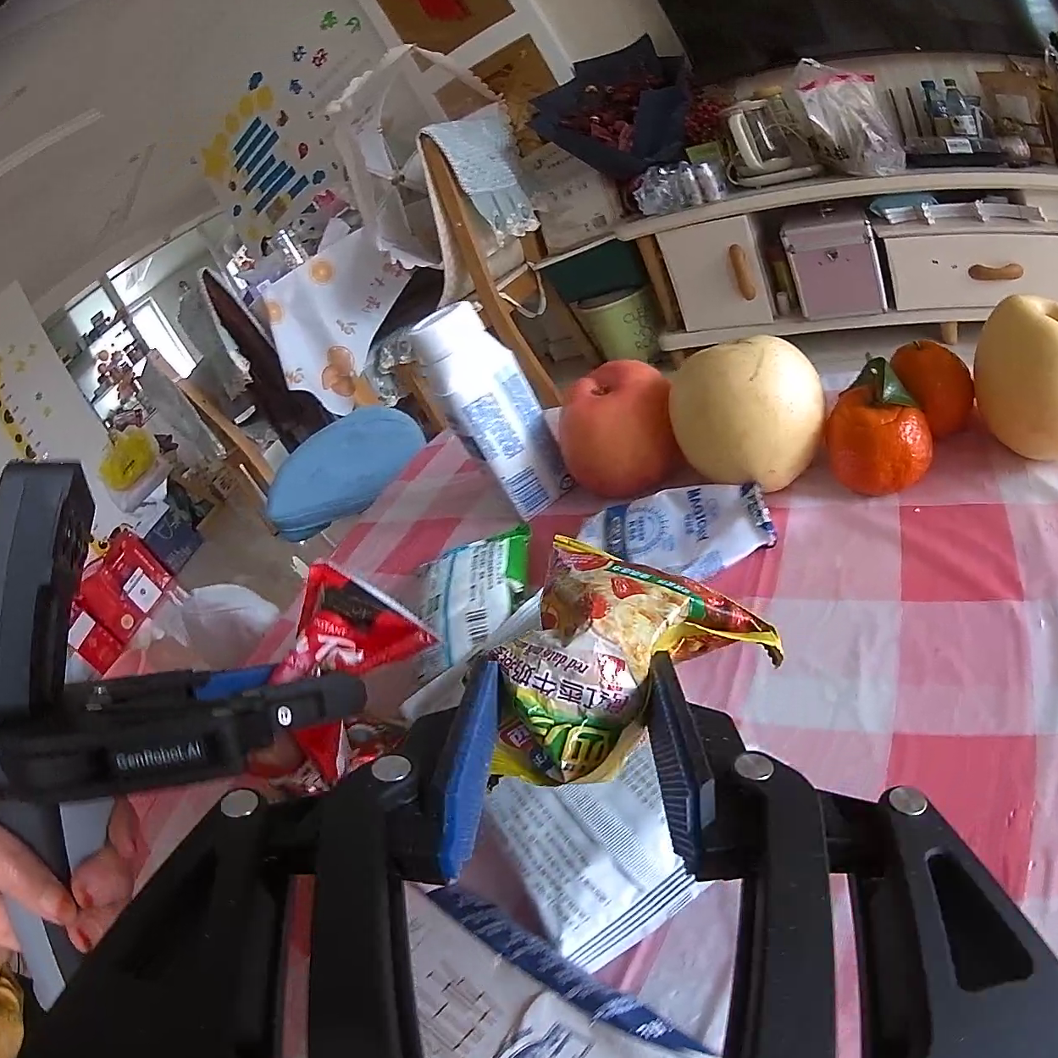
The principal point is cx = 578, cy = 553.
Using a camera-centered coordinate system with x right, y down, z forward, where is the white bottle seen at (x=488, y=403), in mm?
(-46, -74, 278)
